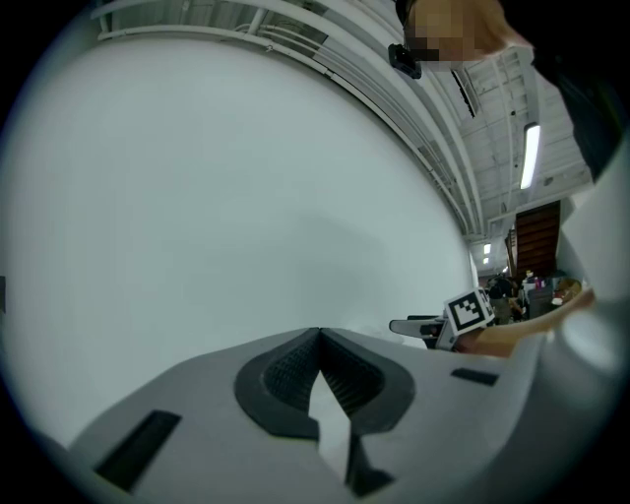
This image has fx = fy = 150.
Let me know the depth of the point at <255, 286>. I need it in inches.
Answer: That's 10.9 in.
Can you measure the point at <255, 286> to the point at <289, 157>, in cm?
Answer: Around 37.8 cm, point to point.
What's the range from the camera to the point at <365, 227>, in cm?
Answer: The camera is 50.5 cm from the point at <365, 227>.
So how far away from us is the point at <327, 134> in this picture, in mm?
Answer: The depth is 535 mm.
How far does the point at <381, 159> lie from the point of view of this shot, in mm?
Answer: Roughly 755 mm.
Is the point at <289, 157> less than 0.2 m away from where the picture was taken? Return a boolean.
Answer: false
